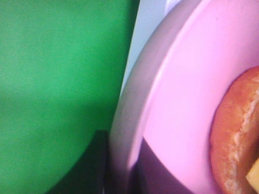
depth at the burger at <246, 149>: 15.4 centimetres
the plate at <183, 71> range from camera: 13.5 centimetres
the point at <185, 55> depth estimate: 13.1 centimetres
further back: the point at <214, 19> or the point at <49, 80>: the point at <49, 80>
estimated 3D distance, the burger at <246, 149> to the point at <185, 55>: 6.8 centimetres
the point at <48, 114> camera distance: 17.9 centimetres
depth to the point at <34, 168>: 18.0 centimetres
